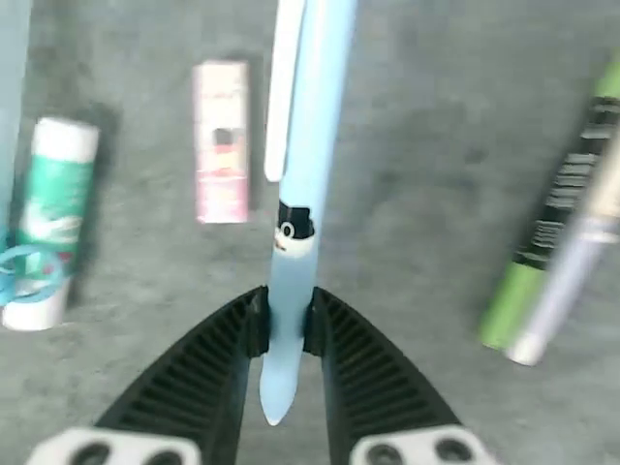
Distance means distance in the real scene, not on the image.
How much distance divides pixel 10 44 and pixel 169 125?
2.40 inches

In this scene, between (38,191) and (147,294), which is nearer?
(38,191)

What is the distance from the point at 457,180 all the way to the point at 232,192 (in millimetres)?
95

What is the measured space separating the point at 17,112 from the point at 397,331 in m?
0.182

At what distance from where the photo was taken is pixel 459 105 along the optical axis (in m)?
0.180

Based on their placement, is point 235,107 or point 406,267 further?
point 406,267

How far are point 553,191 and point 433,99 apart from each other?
67 millimetres

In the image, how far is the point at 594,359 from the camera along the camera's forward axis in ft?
0.697

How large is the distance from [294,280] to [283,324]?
1.4cm

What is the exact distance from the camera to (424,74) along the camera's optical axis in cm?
17.7

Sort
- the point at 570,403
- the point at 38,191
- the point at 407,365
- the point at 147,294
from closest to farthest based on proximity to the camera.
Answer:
1. the point at 407,365
2. the point at 38,191
3. the point at 147,294
4. the point at 570,403

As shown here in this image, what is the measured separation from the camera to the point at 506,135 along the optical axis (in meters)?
0.183

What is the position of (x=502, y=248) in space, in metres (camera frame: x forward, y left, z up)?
(0.195, -0.082, -0.007)

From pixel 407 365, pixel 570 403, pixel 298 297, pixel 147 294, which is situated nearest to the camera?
pixel 407 365

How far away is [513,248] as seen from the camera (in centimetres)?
19.6

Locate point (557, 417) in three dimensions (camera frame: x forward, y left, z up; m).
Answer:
(0.219, -0.119, -0.092)

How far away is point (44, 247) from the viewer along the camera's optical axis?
0.544 ft

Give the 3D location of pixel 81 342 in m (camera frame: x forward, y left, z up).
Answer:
(0.195, 0.106, -0.049)

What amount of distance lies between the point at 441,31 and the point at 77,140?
5.70 inches

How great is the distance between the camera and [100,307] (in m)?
0.192

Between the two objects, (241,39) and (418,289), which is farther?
(418,289)

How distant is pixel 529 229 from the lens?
0.194m

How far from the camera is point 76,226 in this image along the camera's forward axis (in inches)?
6.64
